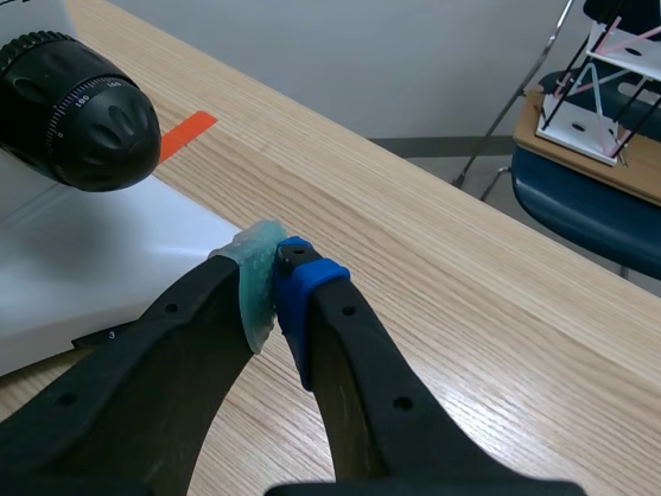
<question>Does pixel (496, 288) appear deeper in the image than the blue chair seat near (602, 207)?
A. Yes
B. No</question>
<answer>B</answer>
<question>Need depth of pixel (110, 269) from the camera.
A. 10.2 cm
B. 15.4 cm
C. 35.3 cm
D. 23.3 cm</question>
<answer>D</answer>
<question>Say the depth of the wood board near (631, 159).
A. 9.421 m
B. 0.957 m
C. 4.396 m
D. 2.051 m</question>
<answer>B</answer>
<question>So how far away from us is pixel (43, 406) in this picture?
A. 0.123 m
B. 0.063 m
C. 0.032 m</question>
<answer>B</answer>
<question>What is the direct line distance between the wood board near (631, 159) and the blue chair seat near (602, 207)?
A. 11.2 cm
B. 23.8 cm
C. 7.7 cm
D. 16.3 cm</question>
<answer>D</answer>
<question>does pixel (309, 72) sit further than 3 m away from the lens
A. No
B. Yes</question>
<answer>A</answer>
